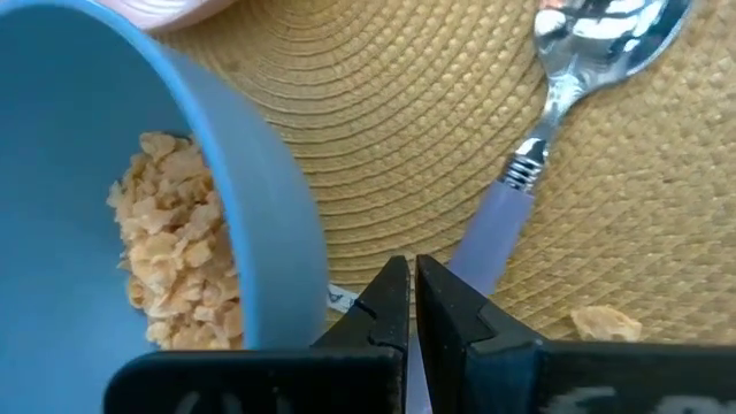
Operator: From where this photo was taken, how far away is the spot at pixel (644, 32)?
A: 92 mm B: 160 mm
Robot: A
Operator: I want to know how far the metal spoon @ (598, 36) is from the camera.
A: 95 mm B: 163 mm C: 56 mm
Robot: A
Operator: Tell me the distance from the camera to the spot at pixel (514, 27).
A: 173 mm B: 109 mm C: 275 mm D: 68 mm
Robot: B
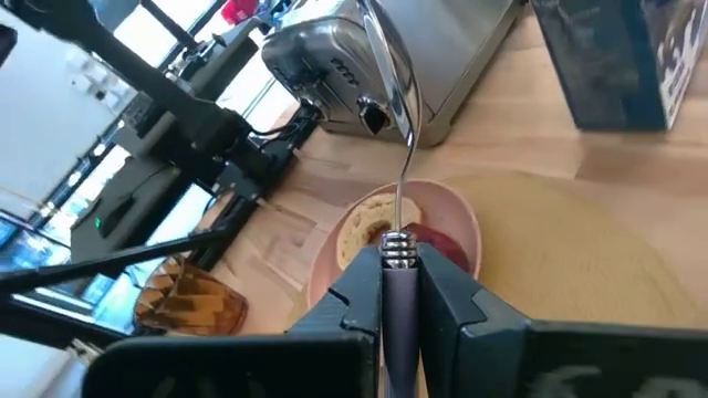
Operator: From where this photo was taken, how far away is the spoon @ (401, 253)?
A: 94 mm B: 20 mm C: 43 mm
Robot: A
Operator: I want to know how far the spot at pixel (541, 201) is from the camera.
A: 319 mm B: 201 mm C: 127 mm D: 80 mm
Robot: A
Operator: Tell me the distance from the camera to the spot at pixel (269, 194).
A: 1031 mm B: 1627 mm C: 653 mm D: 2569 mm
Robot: C
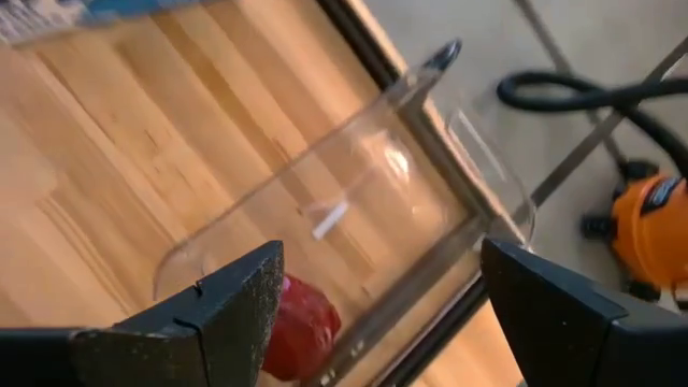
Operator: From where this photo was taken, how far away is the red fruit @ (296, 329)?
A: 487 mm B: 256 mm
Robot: B
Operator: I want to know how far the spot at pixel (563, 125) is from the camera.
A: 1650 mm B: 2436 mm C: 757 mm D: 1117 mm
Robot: A
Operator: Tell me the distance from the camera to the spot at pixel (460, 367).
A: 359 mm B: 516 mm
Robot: A
